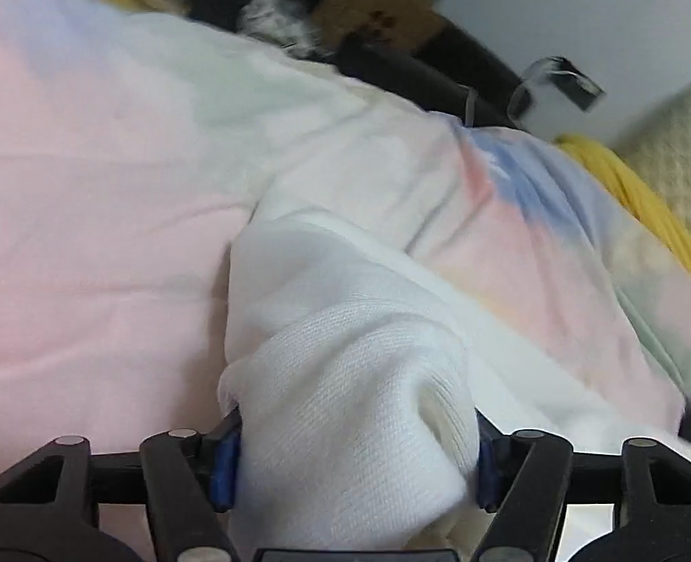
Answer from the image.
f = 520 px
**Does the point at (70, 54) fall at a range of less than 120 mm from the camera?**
no

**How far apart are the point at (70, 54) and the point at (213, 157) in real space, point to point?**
123 mm

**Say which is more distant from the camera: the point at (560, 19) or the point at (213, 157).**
the point at (560, 19)

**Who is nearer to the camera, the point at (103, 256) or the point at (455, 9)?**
the point at (103, 256)

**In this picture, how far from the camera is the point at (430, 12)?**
1575 mm

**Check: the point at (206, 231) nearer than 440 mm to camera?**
yes

